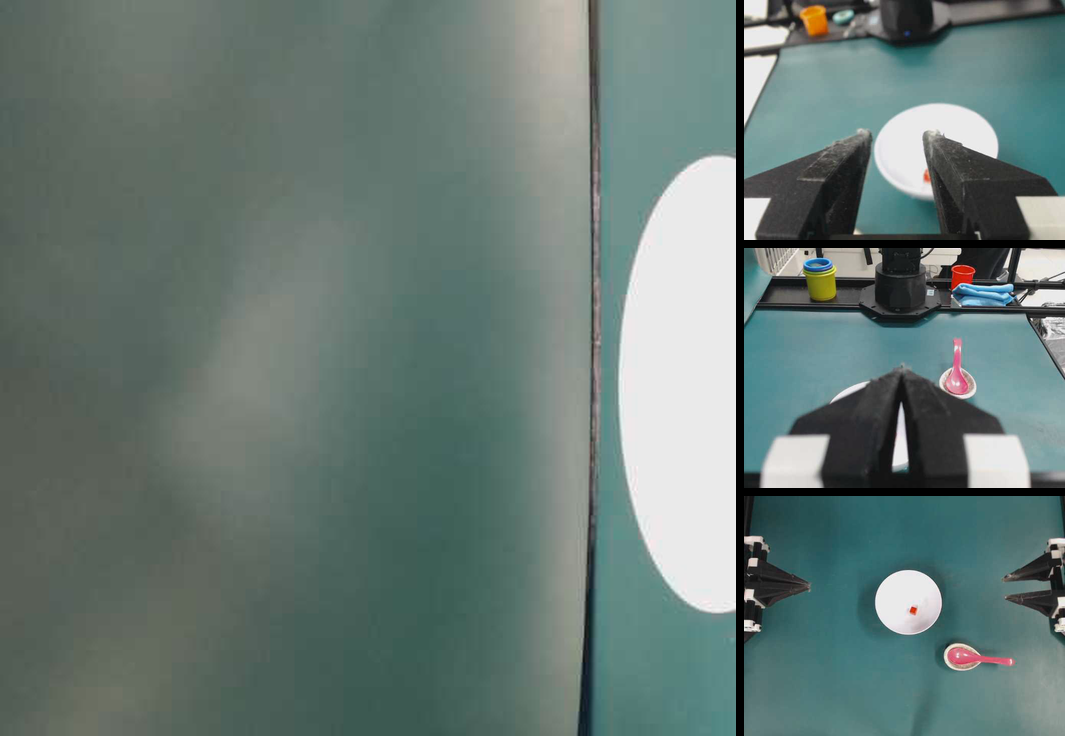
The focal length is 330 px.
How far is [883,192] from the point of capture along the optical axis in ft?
1.45

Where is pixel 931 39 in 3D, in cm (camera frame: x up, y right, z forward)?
(19.5, 6.6, 74.5)

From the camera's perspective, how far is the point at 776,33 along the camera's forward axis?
2.899 ft

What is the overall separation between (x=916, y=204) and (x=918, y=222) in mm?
26

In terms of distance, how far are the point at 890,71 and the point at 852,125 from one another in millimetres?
170

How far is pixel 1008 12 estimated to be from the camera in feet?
2.61

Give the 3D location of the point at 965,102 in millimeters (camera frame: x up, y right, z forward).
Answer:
(38, 109, 562)

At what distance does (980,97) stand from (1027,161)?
15.8 centimetres

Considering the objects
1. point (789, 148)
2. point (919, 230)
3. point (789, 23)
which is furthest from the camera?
point (789, 23)

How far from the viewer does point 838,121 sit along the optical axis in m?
0.57

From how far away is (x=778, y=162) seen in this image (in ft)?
1.68

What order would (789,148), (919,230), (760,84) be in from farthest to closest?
(760,84)
(789,148)
(919,230)

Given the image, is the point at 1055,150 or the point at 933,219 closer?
the point at 933,219

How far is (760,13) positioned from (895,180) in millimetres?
858

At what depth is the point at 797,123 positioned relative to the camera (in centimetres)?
57.8

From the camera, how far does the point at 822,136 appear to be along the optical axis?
0.54 metres

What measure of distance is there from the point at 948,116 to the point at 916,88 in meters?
0.17

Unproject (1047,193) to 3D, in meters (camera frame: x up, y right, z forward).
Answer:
(-0.018, 0.037, 0.084)

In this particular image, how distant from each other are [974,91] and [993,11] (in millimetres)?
333

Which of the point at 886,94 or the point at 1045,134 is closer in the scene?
the point at 1045,134

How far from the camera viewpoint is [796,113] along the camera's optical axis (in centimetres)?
59.9

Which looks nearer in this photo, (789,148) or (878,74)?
(789,148)

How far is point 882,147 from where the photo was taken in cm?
41.9
